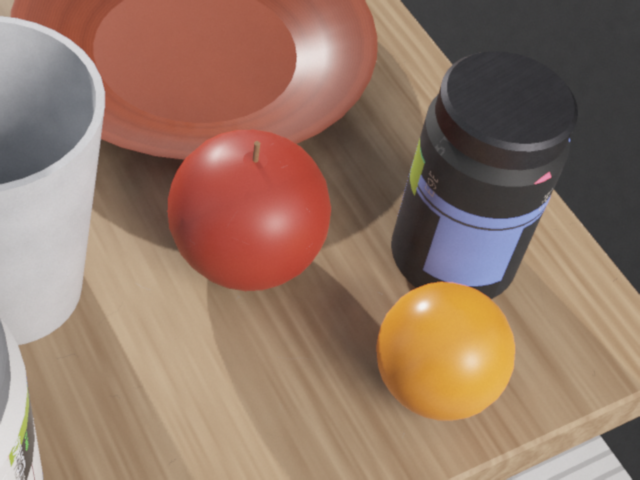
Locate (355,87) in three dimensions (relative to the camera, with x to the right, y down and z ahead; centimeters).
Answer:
(1.8, -7.7, 55.4)

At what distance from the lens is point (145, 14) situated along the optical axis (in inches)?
23.34

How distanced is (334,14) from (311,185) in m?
0.168

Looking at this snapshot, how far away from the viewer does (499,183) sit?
1.418ft

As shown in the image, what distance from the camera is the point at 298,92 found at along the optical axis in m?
0.566

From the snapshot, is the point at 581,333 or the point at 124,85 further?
the point at 124,85

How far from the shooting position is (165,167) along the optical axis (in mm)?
533

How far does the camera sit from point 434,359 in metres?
0.425

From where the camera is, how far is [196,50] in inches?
22.85

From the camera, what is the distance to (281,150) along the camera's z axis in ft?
1.518

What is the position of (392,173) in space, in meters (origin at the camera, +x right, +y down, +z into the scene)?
(0.036, -0.033, 0.549)

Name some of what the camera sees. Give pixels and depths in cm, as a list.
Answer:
- ball [445,351]: 42.5 cm

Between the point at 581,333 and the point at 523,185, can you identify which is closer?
the point at 523,185

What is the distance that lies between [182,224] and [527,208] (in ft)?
0.468

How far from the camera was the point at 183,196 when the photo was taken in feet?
1.501

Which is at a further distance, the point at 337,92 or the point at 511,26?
the point at 511,26

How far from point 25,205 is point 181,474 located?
12.8 centimetres

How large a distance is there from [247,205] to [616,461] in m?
0.904
